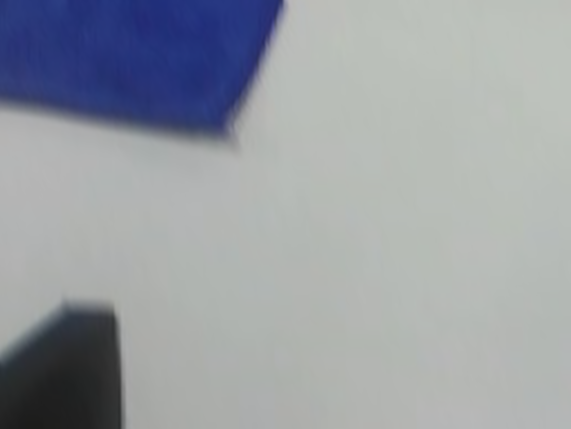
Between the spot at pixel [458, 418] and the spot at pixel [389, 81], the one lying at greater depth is the spot at pixel [389, 81].
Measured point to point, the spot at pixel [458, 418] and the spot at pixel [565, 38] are 5.9 inches apart.
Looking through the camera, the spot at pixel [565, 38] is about 15.7 inches away.
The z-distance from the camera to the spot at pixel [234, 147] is 15.3 inches.
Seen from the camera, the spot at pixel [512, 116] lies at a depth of 15.1 inches.
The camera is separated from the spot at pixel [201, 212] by 14.9 inches.
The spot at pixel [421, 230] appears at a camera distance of 14.4 inches.
